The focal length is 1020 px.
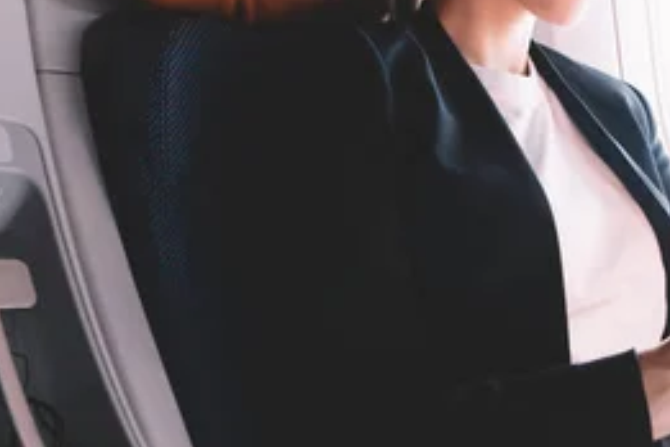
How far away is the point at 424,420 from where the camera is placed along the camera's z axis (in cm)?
93

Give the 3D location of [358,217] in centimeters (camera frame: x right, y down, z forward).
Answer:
(2, -1, 100)

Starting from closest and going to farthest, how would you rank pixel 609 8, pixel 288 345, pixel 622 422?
pixel 622 422 → pixel 288 345 → pixel 609 8

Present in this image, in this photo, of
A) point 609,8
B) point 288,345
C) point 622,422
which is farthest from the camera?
point 609,8

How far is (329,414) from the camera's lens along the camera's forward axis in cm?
99

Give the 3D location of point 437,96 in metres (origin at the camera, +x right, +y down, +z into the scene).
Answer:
(0.11, -0.14, 1.12)

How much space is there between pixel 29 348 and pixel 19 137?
0.25 m

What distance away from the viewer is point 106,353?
1.20m

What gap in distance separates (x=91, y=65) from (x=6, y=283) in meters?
0.29

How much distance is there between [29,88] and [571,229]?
2.16ft

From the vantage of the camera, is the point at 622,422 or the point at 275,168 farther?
the point at 275,168

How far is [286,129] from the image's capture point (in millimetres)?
1141

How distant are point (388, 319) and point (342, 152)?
0.19 metres

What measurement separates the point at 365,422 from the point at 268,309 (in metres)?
0.18

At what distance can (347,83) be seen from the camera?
111 centimetres

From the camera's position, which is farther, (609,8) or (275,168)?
(609,8)

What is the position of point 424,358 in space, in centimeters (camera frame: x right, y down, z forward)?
(9, 13, 97)

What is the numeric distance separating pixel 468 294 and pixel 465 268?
3cm

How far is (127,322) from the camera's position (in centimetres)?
122

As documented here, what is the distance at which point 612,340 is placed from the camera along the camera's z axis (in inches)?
44.5

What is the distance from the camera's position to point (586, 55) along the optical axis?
196 centimetres

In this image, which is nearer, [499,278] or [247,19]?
[499,278]

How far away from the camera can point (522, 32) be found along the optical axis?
1319mm
